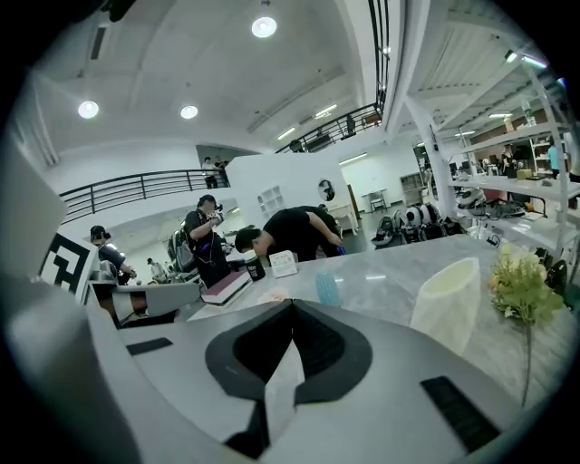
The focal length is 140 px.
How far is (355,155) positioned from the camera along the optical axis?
4.71 metres

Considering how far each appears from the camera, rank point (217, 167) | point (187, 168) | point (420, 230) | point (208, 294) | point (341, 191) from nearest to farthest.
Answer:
1. point (208, 294)
2. point (420, 230)
3. point (341, 191)
4. point (187, 168)
5. point (217, 167)

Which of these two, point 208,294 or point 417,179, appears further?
point 417,179

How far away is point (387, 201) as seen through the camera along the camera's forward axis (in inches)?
187.88

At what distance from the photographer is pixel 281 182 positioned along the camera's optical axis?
12.487ft

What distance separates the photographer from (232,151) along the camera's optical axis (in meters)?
5.68

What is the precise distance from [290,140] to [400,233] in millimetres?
8067

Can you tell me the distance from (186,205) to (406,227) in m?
5.51

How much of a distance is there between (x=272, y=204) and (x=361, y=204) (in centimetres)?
363.1

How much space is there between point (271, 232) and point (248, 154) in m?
7.19

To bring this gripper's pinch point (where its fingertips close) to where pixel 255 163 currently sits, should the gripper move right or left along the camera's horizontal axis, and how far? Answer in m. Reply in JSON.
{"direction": "left", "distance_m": 1.249}

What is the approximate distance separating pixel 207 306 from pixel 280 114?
8.10 m

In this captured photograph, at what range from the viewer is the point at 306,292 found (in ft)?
1.51

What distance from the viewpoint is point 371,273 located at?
42.7 cm

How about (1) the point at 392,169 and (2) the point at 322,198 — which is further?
(1) the point at 392,169

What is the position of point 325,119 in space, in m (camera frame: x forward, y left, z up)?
(6.151, -1.757, 6.317)

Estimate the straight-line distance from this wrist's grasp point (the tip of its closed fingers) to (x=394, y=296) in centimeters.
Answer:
34.2

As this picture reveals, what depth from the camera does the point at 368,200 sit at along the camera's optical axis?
5.06m

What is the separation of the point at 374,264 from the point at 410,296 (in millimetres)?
210

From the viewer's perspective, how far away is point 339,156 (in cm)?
437.1

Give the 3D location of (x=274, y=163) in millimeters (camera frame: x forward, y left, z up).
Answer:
(3778, 587, 2078)

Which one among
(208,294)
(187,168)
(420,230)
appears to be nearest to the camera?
(208,294)

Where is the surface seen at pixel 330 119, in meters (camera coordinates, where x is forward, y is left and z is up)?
(6.112, -2.004, 6.309)

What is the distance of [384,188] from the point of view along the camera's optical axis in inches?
184.98

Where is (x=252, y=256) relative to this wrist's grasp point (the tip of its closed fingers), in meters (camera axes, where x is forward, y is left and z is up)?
(0.586, 0.210, -0.070)

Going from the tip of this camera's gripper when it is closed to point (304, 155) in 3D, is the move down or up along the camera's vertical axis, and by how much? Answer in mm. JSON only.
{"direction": "up", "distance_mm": 2187}

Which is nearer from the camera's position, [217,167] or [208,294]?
[208,294]
